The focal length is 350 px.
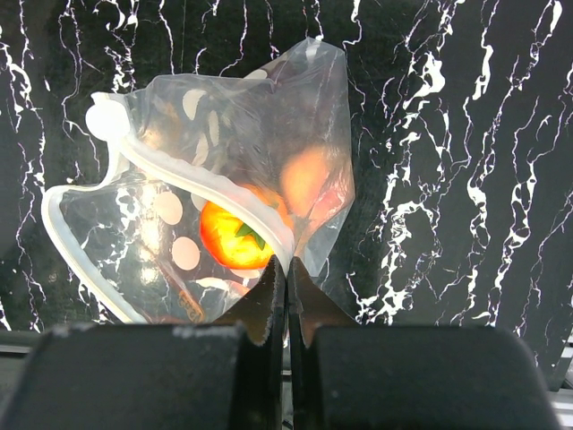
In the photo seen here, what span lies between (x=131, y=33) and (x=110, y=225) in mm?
197

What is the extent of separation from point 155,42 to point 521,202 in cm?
42.8

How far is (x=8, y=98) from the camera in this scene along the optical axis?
34.5 centimetres

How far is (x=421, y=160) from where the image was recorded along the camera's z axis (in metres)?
0.379

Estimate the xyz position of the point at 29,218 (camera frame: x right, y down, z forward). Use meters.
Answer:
(-0.286, -0.001, 0.382)

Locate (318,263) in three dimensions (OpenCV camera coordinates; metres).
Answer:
(0.032, 0.052, 0.405)

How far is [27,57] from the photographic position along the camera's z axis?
336mm

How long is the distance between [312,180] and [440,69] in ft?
0.563

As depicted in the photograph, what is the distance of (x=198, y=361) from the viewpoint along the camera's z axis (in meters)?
0.032

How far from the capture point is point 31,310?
1.361ft

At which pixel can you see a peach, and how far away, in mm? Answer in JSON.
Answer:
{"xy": [308, 175], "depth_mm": 361}

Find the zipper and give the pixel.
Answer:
[171, 170]

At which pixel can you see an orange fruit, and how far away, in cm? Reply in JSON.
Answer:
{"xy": [235, 236], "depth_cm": 28.4}

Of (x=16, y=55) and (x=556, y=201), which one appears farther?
(x=556, y=201)

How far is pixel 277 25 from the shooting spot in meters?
0.336

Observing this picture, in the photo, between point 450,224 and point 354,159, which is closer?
point 354,159

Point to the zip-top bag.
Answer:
(223, 116)

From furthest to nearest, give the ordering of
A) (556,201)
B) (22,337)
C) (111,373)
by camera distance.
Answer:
(22,337)
(556,201)
(111,373)

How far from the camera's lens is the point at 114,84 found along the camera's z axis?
34.5 centimetres

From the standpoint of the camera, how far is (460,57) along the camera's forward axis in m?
0.350

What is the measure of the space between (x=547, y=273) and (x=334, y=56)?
14.32 inches
